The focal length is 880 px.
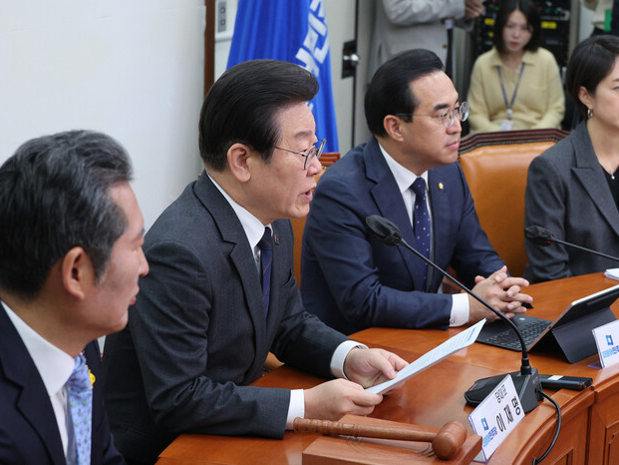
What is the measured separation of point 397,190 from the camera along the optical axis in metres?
2.41

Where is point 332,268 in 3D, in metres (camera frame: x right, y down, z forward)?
(0.06, 0.09, 2.28)

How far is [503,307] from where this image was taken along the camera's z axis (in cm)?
218

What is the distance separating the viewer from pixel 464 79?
226 inches

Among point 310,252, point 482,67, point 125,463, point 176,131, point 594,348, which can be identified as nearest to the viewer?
point 125,463

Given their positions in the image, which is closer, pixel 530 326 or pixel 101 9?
pixel 530 326

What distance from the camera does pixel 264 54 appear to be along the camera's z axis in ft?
11.5

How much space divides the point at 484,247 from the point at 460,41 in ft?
11.1

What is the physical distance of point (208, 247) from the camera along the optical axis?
166 centimetres

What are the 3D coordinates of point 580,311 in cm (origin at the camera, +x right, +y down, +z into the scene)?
(59, 17, 192)

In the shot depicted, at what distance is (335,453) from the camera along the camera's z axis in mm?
1334

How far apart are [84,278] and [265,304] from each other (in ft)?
2.25

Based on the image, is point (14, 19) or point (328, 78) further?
point (328, 78)

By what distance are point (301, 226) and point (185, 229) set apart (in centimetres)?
104

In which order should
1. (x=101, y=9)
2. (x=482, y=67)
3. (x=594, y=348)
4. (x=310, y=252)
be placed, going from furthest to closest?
(x=482, y=67) → (x=101, y=9) → (x=310, y=252) → (x=594, y=348)

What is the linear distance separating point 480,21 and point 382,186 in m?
3.32

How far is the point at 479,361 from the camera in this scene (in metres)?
1.92

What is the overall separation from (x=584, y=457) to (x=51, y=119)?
73.5 inches

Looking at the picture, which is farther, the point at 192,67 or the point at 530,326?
the point at 192,67

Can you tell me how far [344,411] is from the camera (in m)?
1.55

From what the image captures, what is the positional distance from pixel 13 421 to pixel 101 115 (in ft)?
6.50

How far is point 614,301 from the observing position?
2.16m

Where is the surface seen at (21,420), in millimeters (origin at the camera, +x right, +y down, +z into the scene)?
(-379, 247, 1155)
